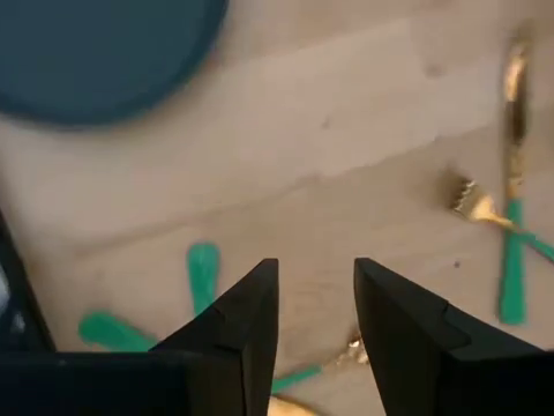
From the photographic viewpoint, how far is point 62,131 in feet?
0.802

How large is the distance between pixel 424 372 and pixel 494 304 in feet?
0.935

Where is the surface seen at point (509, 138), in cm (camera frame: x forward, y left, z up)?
(29.3, -18.4, 5.5)

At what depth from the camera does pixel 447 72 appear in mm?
283

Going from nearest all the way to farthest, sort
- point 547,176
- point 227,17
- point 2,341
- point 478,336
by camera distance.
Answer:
1. point 478,336
2. point 2,341
3. point 227,17
4. point 547,176

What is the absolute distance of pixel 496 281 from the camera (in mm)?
301

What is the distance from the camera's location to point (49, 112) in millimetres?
221

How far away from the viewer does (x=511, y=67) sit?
0.289 m

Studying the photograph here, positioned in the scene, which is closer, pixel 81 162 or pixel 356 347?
pixel 81 162

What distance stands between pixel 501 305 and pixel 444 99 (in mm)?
173

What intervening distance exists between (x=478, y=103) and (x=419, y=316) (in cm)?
27.4

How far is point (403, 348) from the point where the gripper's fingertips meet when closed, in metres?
0.039

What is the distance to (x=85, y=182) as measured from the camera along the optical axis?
0.816 feet

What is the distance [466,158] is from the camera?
0.950ft

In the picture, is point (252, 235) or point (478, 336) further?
point (252, 235)

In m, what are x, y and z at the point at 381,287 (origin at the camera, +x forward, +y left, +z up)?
(0.084, -0.024, -0.018)

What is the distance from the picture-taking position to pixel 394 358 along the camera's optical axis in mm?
78

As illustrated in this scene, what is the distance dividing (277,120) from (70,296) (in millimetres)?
185

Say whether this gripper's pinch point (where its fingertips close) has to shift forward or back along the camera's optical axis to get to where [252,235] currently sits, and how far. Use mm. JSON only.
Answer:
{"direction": "forward", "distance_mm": 159}

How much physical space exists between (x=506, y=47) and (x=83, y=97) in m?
0.306

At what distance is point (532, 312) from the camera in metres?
0.308

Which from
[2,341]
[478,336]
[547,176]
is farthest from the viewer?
[547,176]

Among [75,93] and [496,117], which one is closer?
[75,93]

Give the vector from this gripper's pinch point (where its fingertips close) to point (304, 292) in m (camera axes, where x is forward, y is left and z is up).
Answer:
(0.168, -0.009, -0.043)

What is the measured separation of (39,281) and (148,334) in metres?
0.080

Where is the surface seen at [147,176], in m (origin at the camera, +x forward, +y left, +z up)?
(0.255, 0.088, 0.021)

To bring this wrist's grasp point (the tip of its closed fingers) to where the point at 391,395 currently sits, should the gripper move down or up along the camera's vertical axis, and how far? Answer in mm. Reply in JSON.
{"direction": "down", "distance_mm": 21}
